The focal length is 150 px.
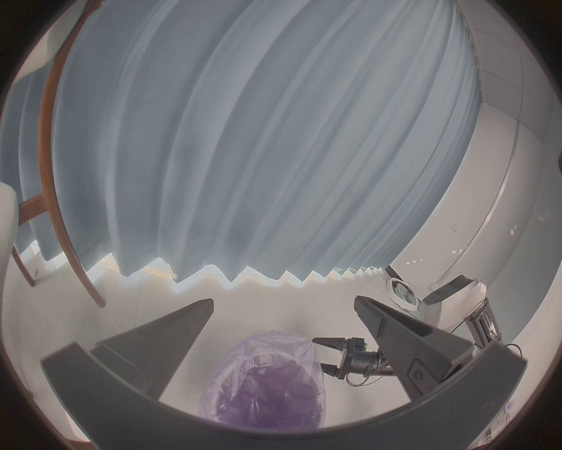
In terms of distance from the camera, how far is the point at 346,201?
0.599 metres

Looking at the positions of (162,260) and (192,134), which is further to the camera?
(162,260)

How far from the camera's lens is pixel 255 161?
0.393 m

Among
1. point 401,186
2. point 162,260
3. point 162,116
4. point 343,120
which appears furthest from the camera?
point 401,186

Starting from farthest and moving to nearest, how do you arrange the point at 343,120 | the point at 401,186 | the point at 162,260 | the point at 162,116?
the point at 401,186 > the point at 162,260 > the point at 343,120 > the point at 162,116

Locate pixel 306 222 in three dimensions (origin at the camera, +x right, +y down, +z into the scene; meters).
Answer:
(0.090, -0.011, 0.562)

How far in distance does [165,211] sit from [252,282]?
48.8 centimetres

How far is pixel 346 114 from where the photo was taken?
387mm

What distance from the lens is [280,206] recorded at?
1.733ft

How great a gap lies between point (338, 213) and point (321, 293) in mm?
492

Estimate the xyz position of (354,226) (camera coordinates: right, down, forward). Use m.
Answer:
(0.366, 0.004, 0.730)

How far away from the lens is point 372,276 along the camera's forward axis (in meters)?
1.284

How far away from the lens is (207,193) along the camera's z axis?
363mm

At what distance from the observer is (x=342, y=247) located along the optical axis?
804 mm

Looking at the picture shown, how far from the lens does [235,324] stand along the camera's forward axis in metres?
0.486

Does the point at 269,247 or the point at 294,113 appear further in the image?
the point at 269,247

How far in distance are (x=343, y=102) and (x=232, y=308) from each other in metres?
0.815

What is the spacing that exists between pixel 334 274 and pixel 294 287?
409 mm

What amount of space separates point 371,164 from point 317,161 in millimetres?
253

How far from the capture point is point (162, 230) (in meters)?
0.404

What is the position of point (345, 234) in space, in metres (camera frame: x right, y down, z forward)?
(0.328, 0.050, 0.748)

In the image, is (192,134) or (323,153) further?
(323,153)

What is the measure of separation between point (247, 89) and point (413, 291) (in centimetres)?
199.9
